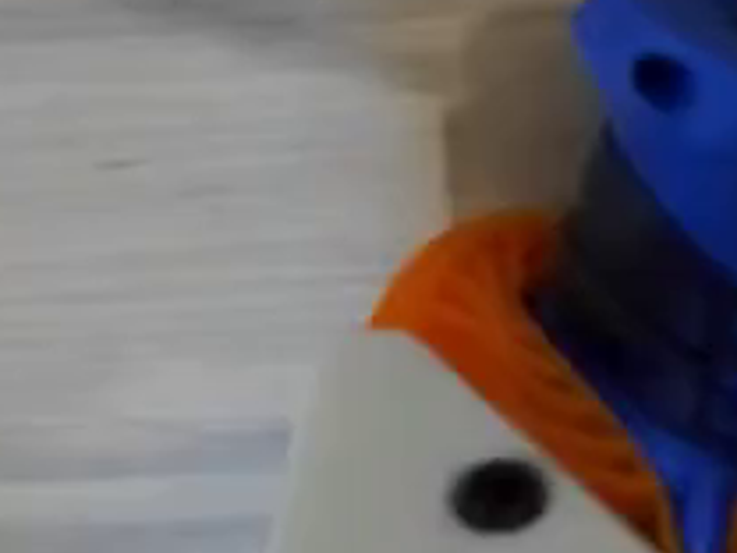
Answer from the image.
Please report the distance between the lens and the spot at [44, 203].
0.211 meters from the camera.
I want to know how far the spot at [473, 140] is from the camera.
It's about 0.192 meters away.
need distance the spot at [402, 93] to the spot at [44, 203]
Just about 0.059 meters.
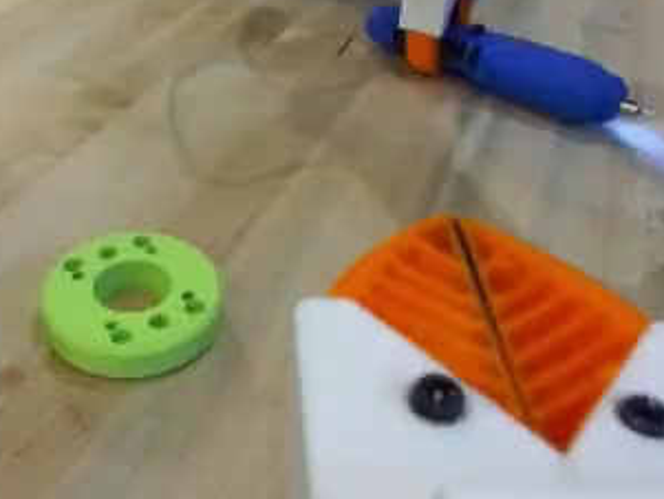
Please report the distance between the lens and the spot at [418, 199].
0.506 meters from the camera.
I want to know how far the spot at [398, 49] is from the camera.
It's about 0.638 meters away.
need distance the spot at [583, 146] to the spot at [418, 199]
Just about 0.147 meters.
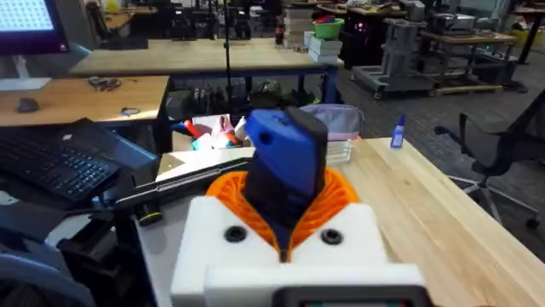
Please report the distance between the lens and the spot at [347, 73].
4.736 meters from the camera.
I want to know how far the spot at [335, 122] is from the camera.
It's about 0.909 meters away.
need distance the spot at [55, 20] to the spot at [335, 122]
Just about 1.505 meters.
